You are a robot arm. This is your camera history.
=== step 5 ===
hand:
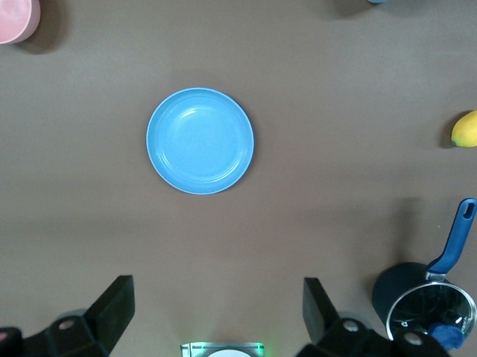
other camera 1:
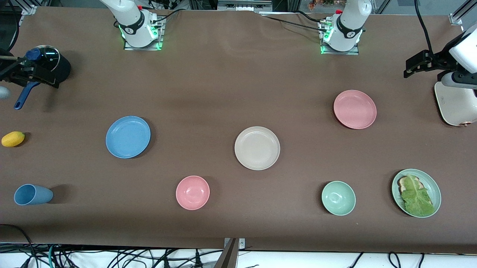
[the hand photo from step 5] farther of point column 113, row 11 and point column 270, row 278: point column 270, row 278
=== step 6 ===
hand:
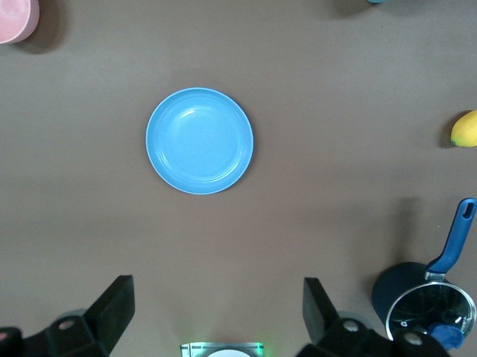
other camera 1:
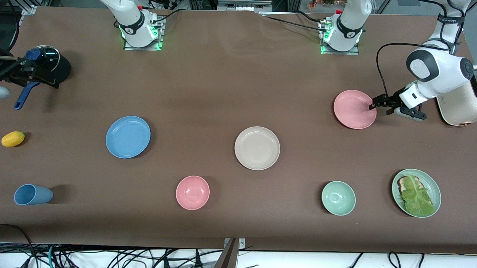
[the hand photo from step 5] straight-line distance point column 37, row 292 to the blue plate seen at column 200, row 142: 51.3 centimeters
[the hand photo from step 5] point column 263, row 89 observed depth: 53.4 centimeters
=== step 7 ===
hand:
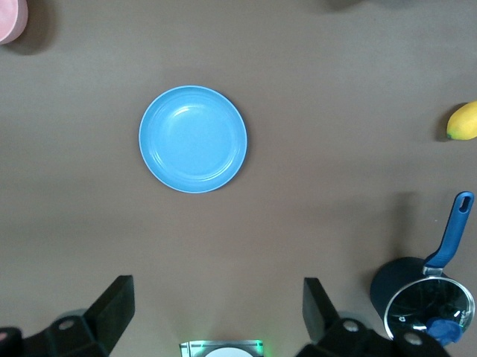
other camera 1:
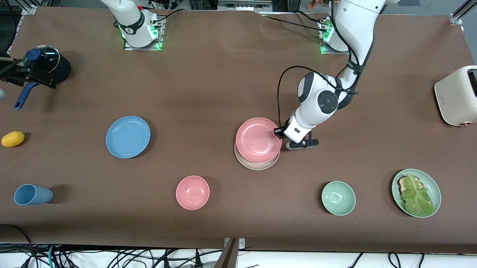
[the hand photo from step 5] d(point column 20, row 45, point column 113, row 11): 18.2 centimeters
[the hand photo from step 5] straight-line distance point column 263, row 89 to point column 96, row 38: 31.4 centimeters
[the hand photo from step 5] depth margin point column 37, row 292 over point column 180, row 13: 14.5 centimeters
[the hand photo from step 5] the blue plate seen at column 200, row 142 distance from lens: 55.2 centimeters
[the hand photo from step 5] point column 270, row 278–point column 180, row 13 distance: 55.2 centimeters
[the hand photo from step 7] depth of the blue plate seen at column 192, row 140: 54.8 centimeters
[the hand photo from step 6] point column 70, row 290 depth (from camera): 64.5 centimeters
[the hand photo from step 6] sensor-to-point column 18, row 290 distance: 64.6 centimeters
